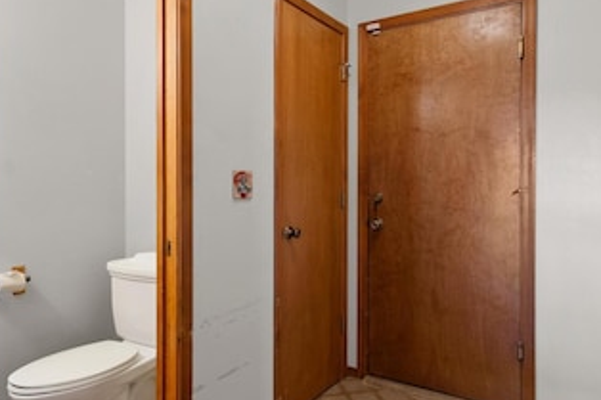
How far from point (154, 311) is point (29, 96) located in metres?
1.22

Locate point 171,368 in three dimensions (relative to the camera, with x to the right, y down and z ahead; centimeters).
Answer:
(-46, 61, 165)

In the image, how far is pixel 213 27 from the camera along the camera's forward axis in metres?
1.70

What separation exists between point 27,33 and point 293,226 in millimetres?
1622

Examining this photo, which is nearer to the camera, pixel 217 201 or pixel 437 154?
pixel 217 201

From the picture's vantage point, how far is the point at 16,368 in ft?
7.04

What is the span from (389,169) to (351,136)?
0.32m

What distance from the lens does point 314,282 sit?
7.77ft

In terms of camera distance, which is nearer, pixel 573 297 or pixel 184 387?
pixel 184 387

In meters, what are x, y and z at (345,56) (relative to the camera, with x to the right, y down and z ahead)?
(0.28, -0.87, 2.56)

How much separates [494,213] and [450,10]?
1.09 m

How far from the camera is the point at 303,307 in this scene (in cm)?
229

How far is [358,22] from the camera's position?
2568 millimetres

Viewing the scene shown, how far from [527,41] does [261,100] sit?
1316mm

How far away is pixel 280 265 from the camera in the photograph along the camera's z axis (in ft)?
6.90

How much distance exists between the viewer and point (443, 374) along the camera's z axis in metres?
2.36

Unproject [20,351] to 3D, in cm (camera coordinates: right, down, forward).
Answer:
(-131, 71, 216)

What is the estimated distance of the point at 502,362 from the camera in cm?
218

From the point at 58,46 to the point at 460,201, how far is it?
2.26 meters

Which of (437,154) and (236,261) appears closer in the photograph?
(236,261)

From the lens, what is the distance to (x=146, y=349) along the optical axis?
2.15m
